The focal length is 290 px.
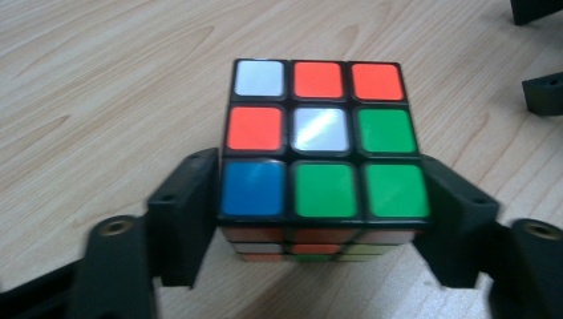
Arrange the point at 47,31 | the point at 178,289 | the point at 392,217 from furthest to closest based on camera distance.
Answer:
the point at 47,31, the point at 178,289, the point at 392,217

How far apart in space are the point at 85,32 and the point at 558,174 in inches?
10.88

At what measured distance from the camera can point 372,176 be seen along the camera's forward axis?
76mm

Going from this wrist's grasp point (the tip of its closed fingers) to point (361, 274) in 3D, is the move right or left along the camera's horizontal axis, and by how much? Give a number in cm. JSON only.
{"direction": "right", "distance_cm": 2.3}

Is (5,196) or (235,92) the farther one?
(5,196)

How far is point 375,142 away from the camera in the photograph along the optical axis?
0.262 ft

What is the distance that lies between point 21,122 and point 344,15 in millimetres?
198

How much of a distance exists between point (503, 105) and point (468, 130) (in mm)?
30

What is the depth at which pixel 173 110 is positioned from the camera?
15.4 centimetres

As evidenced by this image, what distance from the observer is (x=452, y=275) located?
0.233 feet

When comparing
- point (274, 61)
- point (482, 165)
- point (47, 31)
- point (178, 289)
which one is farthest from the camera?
point (47, 31)

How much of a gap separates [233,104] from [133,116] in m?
0.094

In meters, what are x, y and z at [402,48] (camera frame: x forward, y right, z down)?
(0.176, 0.075, -0.068)

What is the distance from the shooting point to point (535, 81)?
0.463ft

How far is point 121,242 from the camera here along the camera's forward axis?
2.42 inches

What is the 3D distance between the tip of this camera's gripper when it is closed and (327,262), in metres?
0.037

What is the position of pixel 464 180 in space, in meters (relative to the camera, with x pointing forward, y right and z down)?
(0.075, 0.048, 0.005)

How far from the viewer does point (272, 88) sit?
8.7 cm

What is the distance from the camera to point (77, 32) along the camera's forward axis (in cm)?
18.2

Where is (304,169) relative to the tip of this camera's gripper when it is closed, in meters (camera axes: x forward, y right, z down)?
(-0.038, -0.004, -0.005)

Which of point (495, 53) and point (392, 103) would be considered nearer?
point (392, 103)

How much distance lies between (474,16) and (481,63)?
0.043m

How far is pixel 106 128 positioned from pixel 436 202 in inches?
6.03

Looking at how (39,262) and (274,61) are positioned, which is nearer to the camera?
(274,61)

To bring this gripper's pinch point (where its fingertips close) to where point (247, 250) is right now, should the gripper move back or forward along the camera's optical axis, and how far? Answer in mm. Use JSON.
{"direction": "back", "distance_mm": 25}

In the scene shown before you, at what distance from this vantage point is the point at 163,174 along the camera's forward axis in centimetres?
13.7

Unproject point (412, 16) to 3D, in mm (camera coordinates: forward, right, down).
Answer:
(190, 87, -95)
